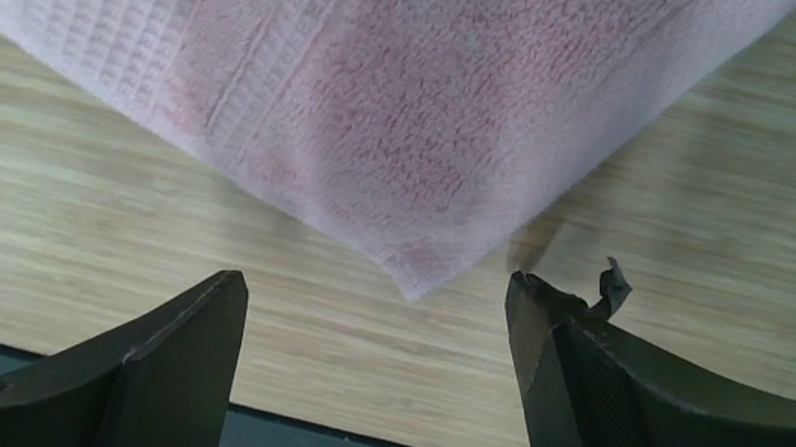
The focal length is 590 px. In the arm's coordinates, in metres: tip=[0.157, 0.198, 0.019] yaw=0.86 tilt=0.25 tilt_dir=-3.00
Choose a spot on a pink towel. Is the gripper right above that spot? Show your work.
Pink towel: pixel (407, 44)
Where the gripper would land: (378, 268)
Gap right in the image ≈ 0.005 m
Gap up in the image ≈ 0.063 m
Image right, in the arm's axes = (cos(yaw), sin(yaw)) = (cos(0.86), sin(0.86)) = (0.652, 0.758)
Image up, in the arm's axes = (-sin(yaw), cos(yaw)) = (-0.758, 0.652)
Move = gap right × image right + gap up × image up = 0.005 × (0.652, 0.758) + 0.063 × (-0.758, 0.652) = (-0.044, 0.045) m
Target = tip + move = (0.157, 0.198) + (-0.044, 0.045) = (0.113, 0.243) m
Length of the move = √((-0.044)² + 0.045²) = 0.063 m
Lined up (within 0.02 m)? 0.063 ≥ 0.02, so no
